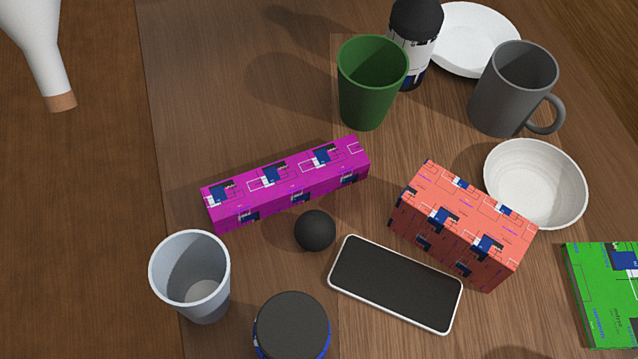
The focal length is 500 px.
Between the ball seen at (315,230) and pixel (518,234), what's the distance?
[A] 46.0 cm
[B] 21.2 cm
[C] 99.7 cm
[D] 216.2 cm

B

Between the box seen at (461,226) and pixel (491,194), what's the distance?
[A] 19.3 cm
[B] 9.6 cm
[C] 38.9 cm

B

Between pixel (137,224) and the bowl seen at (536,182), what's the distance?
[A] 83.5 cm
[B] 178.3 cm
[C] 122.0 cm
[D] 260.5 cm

C

